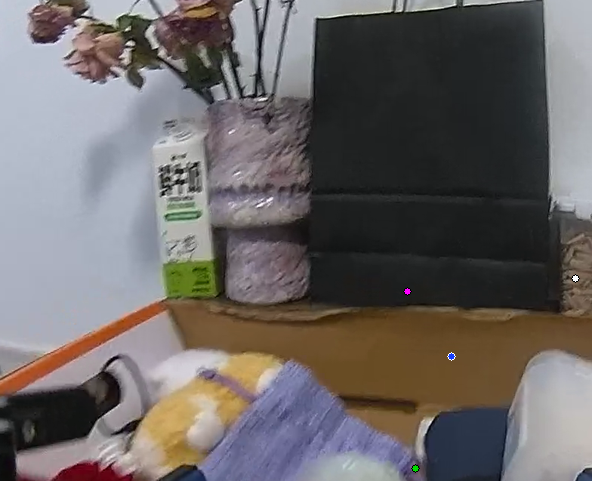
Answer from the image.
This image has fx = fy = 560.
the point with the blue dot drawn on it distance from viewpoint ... 33.9cm
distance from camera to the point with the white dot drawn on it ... 49.9cm
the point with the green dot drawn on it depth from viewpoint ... 27.7cm
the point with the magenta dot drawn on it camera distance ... 56.7cm
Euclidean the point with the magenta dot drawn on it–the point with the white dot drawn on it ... 17.1cm
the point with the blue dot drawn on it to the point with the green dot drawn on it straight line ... 8.6cm
